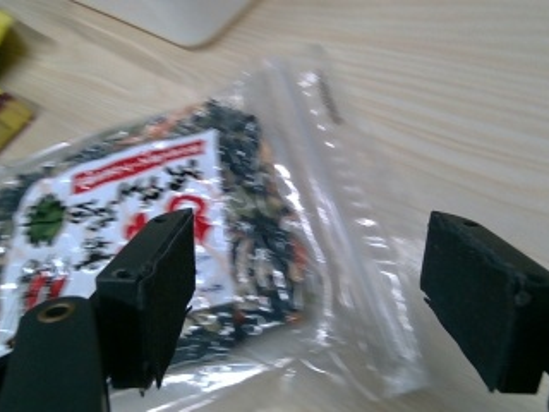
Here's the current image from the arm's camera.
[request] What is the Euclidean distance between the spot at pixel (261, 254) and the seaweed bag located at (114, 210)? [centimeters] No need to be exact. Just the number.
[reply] 8
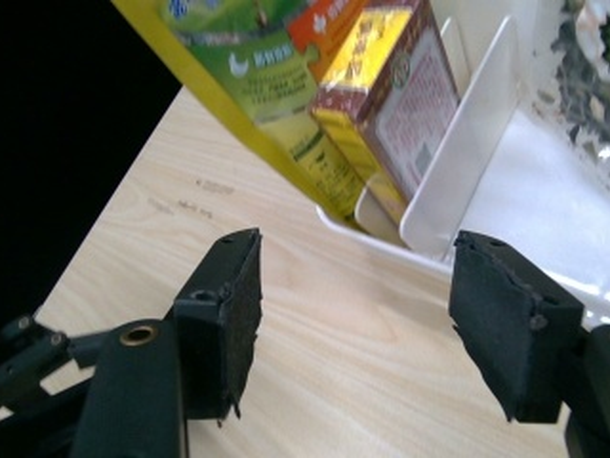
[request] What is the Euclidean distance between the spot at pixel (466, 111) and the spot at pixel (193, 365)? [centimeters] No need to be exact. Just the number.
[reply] 18
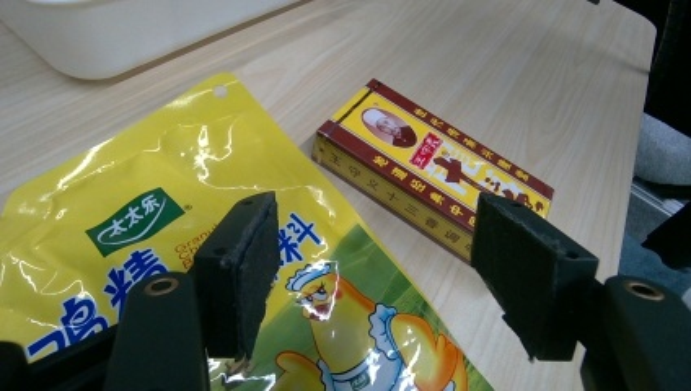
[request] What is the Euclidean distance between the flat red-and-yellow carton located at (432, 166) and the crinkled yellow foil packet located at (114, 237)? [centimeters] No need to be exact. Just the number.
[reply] 14
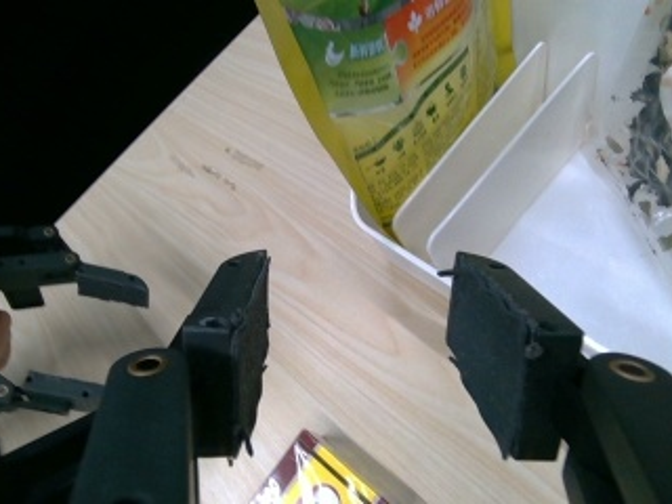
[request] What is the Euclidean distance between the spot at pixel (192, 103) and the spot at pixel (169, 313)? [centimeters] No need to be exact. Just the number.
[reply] 22
